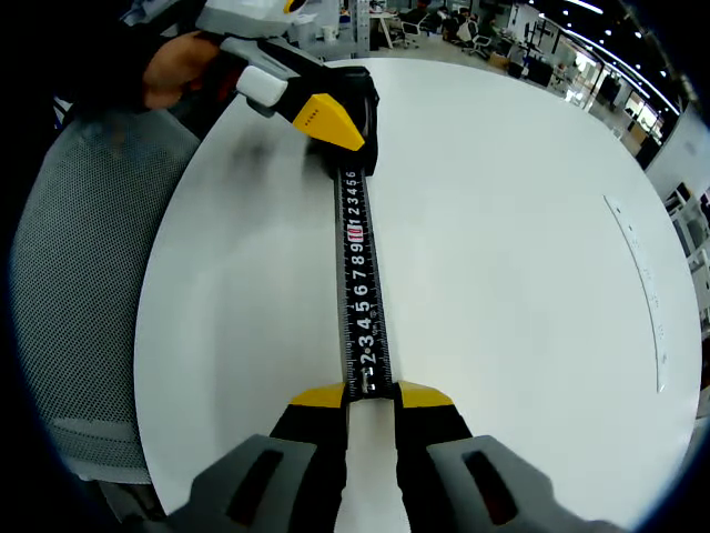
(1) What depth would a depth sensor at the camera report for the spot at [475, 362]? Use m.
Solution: 0.127
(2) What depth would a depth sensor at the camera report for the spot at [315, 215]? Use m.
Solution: 0.173
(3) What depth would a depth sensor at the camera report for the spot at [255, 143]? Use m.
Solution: 0.224
